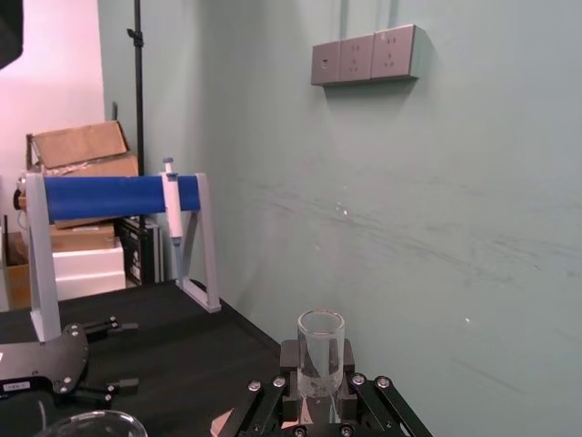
Depth comparison between pixel (7, 145) and pixel (249, 223): which is farther? Tell me briefly.
Pixel (7, 145) sits farther back.

Is pixel (127, 88) at less than 190 in from the camera? (yes/no)
Yes.

Judging from the image, how far is pixel (249, 223) from pixel (366, 125)? I need it in inches. Tell me briefly.
Straight line: 21.6 in.

How far is pixel (384, 111) from me, looking through this camera? I need it in inches. Tell me briefly.
Somewhere near 29.4 in.

